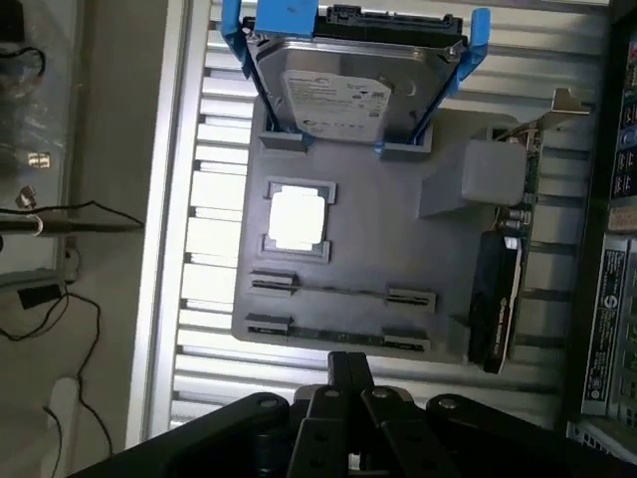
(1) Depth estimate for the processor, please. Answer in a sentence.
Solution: The distance between the lens and the processor is 30.9 centimeters.
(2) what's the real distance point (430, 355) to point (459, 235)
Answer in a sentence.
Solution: The direct distance between point (430, 355) and point (459, 235) works out to 10.0 centimeters.
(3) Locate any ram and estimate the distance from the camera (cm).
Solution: (343, 292), 31.5 centimeters
